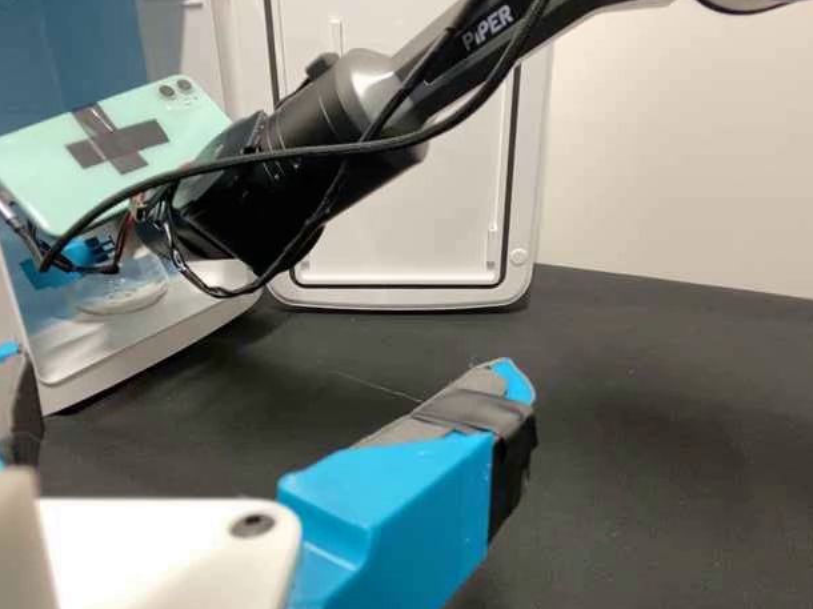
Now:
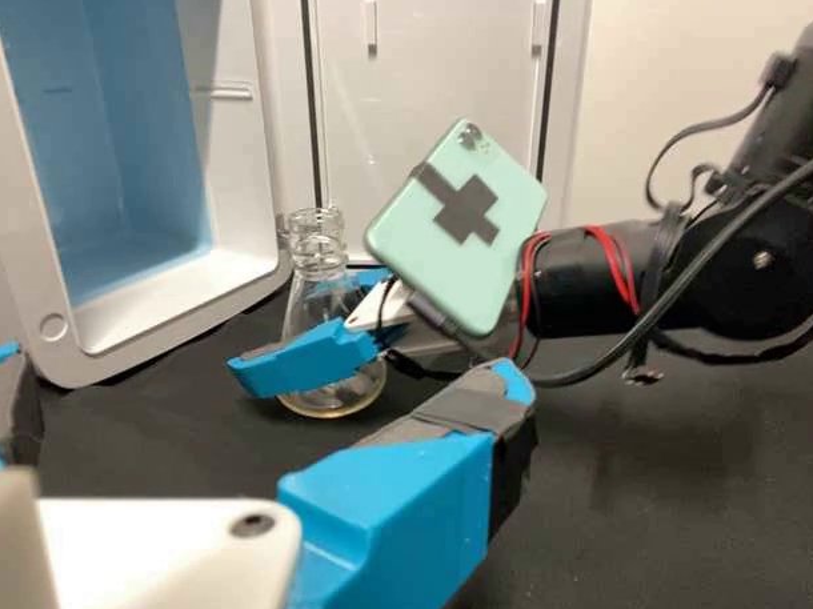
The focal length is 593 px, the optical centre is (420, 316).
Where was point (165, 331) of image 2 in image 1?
[128, 356]
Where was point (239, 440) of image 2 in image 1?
[201, 471]
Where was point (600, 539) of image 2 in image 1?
[566, 567]
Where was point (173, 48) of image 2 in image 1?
[137, 68]
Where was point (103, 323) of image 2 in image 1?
[59, 352]
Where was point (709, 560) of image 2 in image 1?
[675, 587]
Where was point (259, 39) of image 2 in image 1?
[224, 59]
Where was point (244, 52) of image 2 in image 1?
[209, 72]
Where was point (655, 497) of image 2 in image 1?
[622, 522]
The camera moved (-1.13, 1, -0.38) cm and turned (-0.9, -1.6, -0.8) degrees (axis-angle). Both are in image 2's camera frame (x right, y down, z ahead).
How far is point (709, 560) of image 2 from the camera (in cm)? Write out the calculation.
Same point in image 1: (675, 587)
Lens distortion: small
Corrected for the turn = (675, 587) rotated by (0.9, 1.6, 0.8) degrees = (689, 583)
Disparity in y = 583 - 560 = 23 px
Pixels from centre = 583 - 316 = 267 px
Depth = (focal length * move down - pixels from centre * move ahead) / disparity = (593 * 1 - 267 * (-0.38)) / 23 = (593 - (-101.46)) / 23 = 694.46 / 23 = 30.2 cm
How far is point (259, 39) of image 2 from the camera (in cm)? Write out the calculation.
Same point in image 1: (224, 59)
Lens distortion: small
Corrected for the turn = (224, 59) rotated by (0.9, 1.6, 0.8) degrees = (245, 48)
Disparity in x = 245 - 259 = -14 px
Pixels from centre = 245 - 420 = -175 px
Depth = (focal length * move right - pixels from centre * move ahead) / disparity = (593 * (-1.13) - (-175) * (-0.38)) / (-14) = (-670.09 - 66.5) / (-14) = -736.59 / (-14) = 52.6 cm
